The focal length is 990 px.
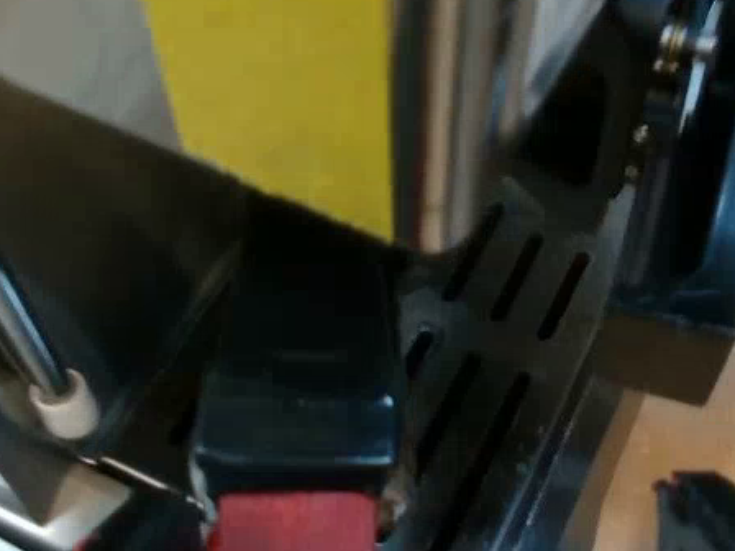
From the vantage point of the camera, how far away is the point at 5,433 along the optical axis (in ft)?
0.80

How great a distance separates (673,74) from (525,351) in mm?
142

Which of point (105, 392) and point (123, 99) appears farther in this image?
point (105, 392)

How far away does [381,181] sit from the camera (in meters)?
0.10

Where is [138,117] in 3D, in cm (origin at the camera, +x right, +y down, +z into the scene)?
(-2.5, -1.7, 11.2)

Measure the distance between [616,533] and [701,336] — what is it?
7.69 inches

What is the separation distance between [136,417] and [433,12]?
0.711 ft

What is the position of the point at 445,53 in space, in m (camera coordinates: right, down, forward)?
(0.007, -0.019, 0.086)

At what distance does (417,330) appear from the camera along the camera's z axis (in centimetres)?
29.7

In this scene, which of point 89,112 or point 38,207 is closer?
point 89,112

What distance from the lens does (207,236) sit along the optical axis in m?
0.29

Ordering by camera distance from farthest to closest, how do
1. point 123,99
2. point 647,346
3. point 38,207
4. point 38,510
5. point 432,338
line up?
point 432,338, point 38,510, point 38,207, point 647,346, point 123,99

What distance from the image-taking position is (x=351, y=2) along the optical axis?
0.08 meters

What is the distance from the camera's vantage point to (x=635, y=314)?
0.14 meters

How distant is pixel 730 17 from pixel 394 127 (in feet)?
0.32

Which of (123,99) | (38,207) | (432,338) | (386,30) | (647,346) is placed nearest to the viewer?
(386,30)

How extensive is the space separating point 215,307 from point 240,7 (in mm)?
215

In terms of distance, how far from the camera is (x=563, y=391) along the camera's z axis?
11.23 inches

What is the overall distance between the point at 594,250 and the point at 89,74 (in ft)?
0.75

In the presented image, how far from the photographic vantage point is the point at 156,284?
0.28m

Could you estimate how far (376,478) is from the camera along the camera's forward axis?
0.12 metres

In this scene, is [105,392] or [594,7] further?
[105,392]

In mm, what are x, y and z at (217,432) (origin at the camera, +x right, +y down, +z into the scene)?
(-18, 19, 120)
